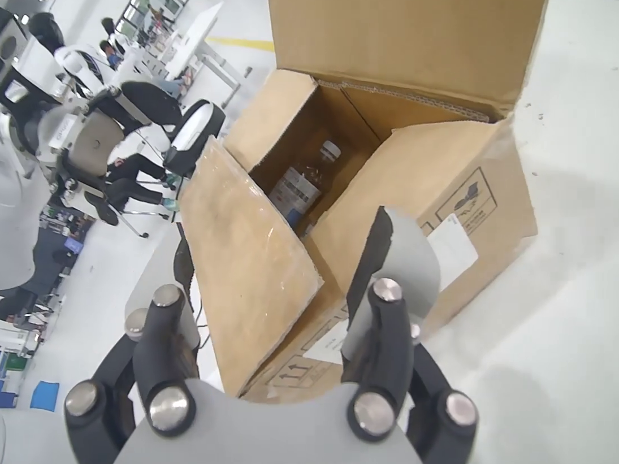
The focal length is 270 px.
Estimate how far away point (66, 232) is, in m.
4.576
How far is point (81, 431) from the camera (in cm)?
6.1
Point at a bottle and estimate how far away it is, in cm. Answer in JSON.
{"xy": [303, 180], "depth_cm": 37.0}
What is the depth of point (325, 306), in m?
0.169
